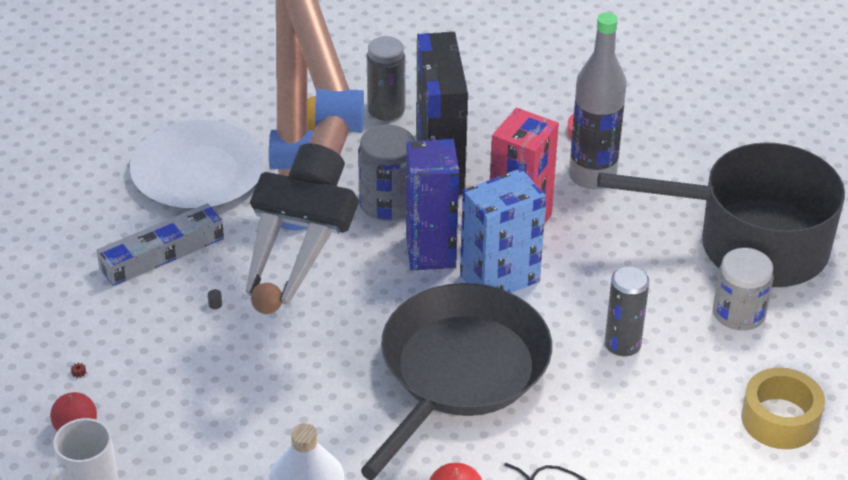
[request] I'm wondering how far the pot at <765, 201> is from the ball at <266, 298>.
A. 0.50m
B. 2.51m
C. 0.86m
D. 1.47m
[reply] C
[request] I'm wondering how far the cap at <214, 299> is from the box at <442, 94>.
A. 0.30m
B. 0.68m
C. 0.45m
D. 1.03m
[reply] C
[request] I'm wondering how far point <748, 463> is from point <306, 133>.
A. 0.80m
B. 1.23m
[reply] A
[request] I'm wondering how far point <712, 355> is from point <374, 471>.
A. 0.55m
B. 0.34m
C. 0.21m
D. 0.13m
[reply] A
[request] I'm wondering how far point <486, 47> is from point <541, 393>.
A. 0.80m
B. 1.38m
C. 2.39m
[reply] A
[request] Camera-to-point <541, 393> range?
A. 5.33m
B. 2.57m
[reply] B
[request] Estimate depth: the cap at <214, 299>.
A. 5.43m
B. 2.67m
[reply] B
